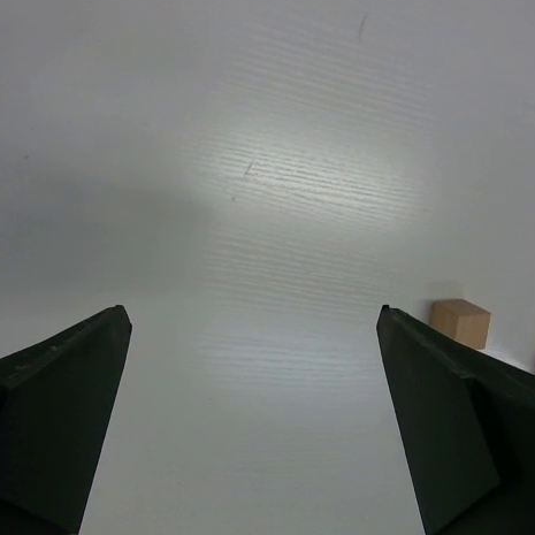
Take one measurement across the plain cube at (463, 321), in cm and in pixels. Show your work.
True size ≈ 4.5 cm
Edges: (430, 305), (486, 333)
Size in the image = √((486 − 430)² + (333 − 305)²) = 63 px
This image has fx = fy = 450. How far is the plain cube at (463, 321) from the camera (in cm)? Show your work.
Depth = focal length × true size / size in the image = 450 × 4.5 / 63 = 32.1 cm
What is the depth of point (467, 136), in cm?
31.8
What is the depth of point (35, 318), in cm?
26.7
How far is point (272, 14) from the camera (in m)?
0.259
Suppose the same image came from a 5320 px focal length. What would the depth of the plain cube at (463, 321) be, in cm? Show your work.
Depth = focal length × true size / size in the image = 5320 × 4.5 / 63 = 380.0 cm
